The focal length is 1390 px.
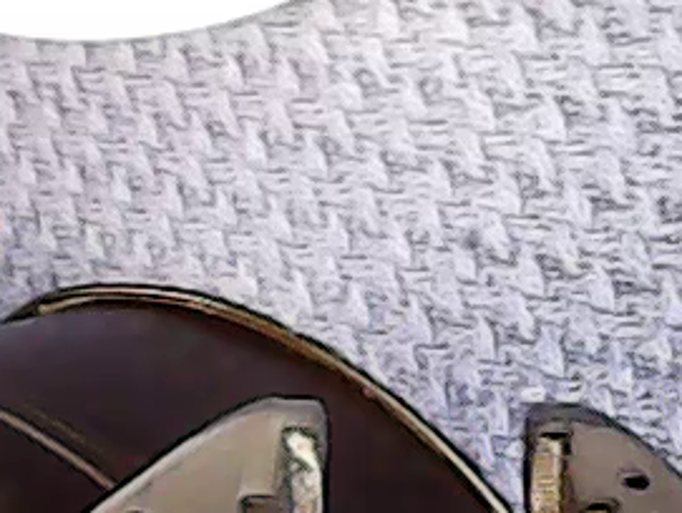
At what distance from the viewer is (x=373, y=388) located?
0.204 m

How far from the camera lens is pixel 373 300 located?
198 millimetres

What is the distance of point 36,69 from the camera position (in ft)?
0.684

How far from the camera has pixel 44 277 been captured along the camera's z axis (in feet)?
0.722

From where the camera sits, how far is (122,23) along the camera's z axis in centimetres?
17.6

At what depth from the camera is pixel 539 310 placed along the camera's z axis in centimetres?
18.9

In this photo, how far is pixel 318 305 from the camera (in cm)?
20.2

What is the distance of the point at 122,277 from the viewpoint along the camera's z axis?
21.5 cm
